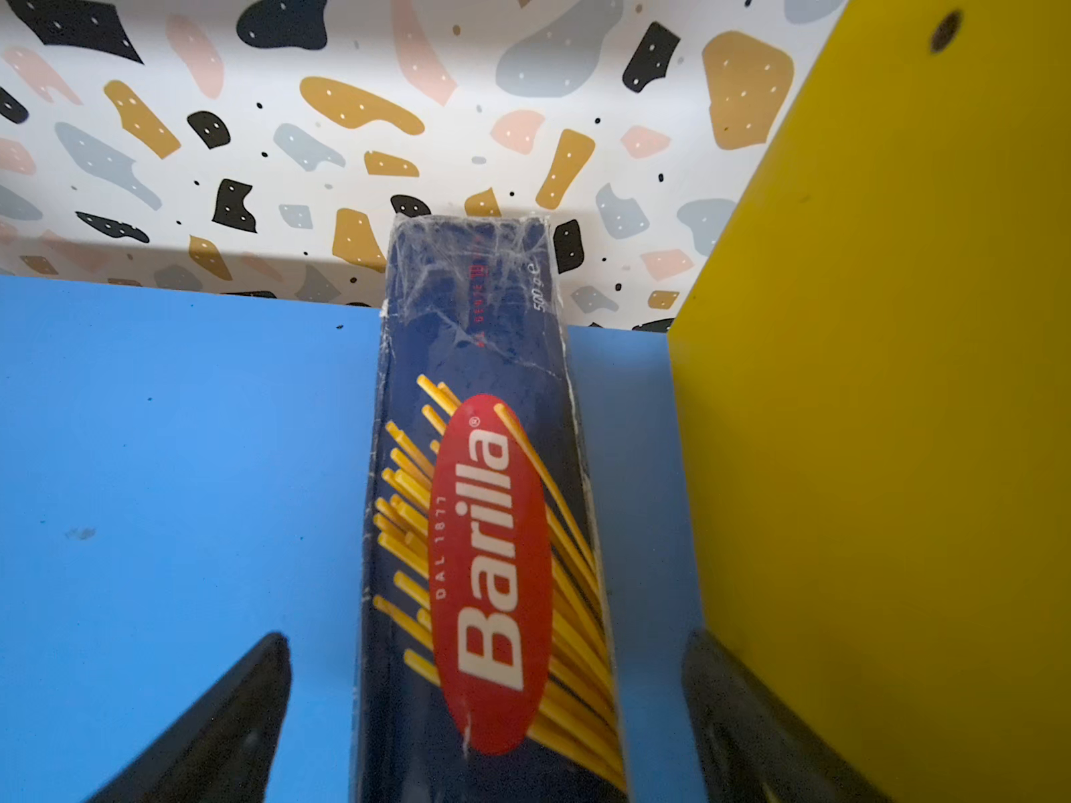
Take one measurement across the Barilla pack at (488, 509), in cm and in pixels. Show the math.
Physical size ≈ 6.2 cm
Edges: (367, 509), (587, 509)
Apparent size = 587 - 367 = 220 px
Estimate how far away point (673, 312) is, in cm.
36.6
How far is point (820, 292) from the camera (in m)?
0.107
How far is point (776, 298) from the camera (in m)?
0.125
